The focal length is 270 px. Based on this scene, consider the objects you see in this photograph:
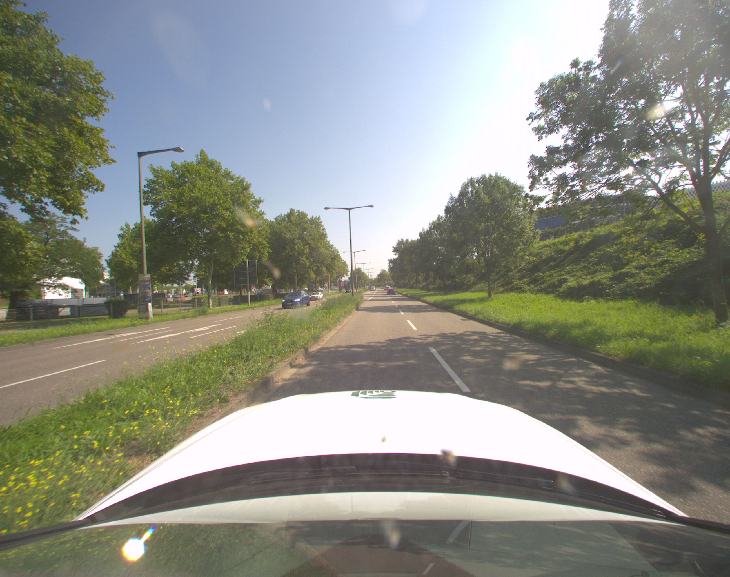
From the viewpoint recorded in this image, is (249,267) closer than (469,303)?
No

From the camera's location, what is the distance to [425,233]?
3581 cm

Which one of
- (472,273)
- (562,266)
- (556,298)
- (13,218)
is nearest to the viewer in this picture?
(13,218)

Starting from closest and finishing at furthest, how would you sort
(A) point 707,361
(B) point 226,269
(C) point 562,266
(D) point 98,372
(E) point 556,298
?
1. (A) point 707,361
2. (D) point 98,372
3. (E) point 556,298
4. (C) point 562,266
5. (B) point 226,269

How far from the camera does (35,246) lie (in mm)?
12457

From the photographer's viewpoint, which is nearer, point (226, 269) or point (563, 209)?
point (563, 209)

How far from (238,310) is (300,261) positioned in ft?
64.3

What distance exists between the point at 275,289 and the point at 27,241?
50.0 metres

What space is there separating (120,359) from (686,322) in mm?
14510

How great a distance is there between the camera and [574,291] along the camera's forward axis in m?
15.0

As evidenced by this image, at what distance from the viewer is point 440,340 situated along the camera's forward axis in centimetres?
775

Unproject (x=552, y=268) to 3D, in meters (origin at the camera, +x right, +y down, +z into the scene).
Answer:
(14.60, -1.44, 21.91)

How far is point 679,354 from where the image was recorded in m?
4.66

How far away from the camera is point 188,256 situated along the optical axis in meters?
24.0

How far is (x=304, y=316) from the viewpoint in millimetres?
9955

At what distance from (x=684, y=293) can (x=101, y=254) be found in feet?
139

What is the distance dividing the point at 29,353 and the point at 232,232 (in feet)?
45.7

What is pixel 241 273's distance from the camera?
29.9 metres

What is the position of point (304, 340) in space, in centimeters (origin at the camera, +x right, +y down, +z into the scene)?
(-159, 127, 661)

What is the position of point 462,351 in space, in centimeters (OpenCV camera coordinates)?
(214, 149, 635)

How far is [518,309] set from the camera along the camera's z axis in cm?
1303

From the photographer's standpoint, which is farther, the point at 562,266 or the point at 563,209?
the point at 562,266

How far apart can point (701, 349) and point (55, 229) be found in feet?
124
